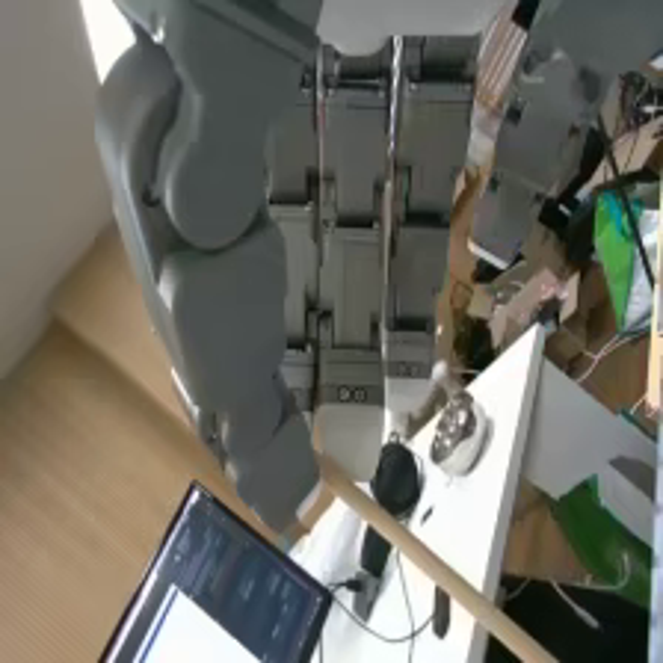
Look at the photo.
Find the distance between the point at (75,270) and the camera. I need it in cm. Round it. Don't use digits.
Two hundred fifty-four centimetres

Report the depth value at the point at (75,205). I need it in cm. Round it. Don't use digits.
Two hundred thirty-six centimetres

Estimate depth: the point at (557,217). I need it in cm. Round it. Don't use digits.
Two hundred fourteen centimetres

